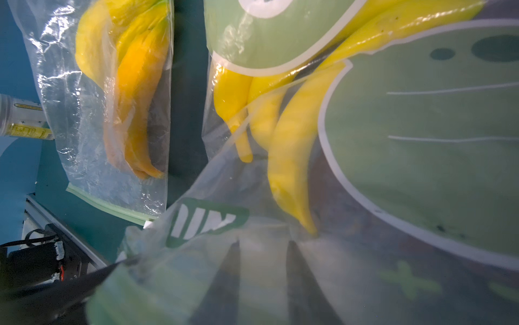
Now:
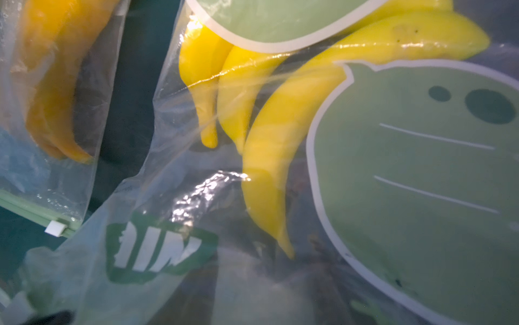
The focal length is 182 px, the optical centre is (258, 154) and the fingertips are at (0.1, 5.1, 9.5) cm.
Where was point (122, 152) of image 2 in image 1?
[181, 165]
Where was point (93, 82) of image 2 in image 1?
[158, 119]
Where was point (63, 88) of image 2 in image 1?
[142, 128]
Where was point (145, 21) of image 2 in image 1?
[183, 69]
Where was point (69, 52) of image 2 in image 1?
[142, 103]
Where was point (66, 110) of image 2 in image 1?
[144, 143]
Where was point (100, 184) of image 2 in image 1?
[172, 191]
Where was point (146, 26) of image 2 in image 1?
[185, 72]
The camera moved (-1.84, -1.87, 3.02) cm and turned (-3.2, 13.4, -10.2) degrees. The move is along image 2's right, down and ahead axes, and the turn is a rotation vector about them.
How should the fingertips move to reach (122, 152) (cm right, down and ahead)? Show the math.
Same point in image 1: (181, 165)
Lens distortion: small, but non-square pixels can throw off triangulation
Estimated depth ≈ 16.9 cm
Right of the camera = (x - centre x) × depth / focal length = (122 - 258) × 16.9 / 182 = -12.6 cm
Down from the camera = (y - centre y) × depth / focal length = (152 - 154) × 16.9 / 182 = -0.2 cm
Offset = (right, down, depth) - fingertips = (-12.6, -0.2, 16.9) - (0.1, 5.1, 9.5) = (-12.7, -5.3, 7.4) cm
Between the fingers? no
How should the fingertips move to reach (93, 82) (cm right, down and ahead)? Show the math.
Same point in image 1: (158, 119)
Lens distortion: small
Corrected for the turn = (158, 119) rotated by (3.2, -13.4, 10.2) degrees = (102, 76)
Disparity in x = 102 - 93 = 9 px, too small to triangulate
Estimated depth ≈ 17.7 cm
Right of the camera ≈ -16.1 cm
Down from the camera ≈ -6.5 cm
Offset = (right, down, depth) - fingertips = (-16.1, -6.5, 17.7) - (0.1, 5.1, 9.5) = (-16.2, -11.6, 8.2) cm
Between the fingers? no
